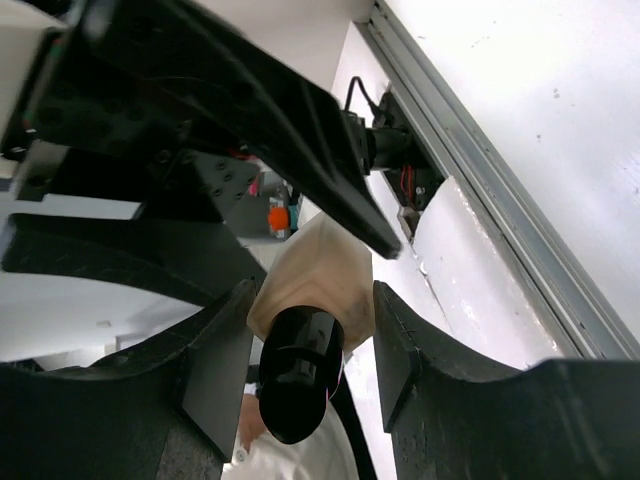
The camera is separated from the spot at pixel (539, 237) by 15.3 in.
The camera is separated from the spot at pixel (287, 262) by 5.5 in.
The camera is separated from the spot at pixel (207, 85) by 4.6 in.
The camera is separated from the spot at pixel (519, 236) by 16.2 in.
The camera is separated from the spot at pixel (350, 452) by 35.6 in.
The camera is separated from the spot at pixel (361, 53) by 27.0 in.
